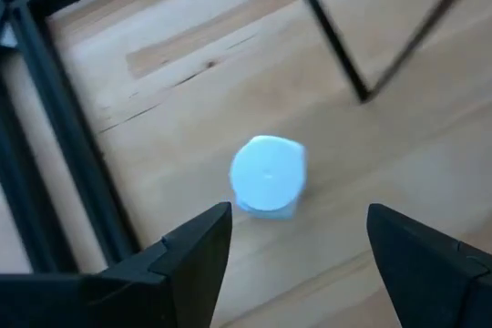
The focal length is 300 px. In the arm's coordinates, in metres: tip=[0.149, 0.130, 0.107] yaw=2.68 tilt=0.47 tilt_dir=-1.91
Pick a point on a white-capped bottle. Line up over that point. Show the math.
White-capped bottle: at (269, 175)
Spot straight below the gripper: (302, 209)
Offset right in the image ≈ -0.019 m
Offset up in the image ≈ 0.020 m
Image right, in the arm's axes = (cos(yaw), sin(yaw)) = (cos(2.68), sin(2.68)) = (-0.895, 0.445)
Image up, in the arm's axes = (-sin(yaw), cos(yaw)) = (-0.445, -0.895)
Move = offset right · image right + offset up · image up = -0.019 · (-0.895, 0.445) + 0.020 · (-0.445, -0.895) = (0.008, -0.026) m
Goal = tip + move = (0.149, 0.130) + (0.008, -0.026) = (0.157, 0.104) m
Distance to move = √(0.008² + (-0.026)²) = 0.027 m
Lined up before moving (within 0.02 m)? 0.027 ≥ 0.02, so no
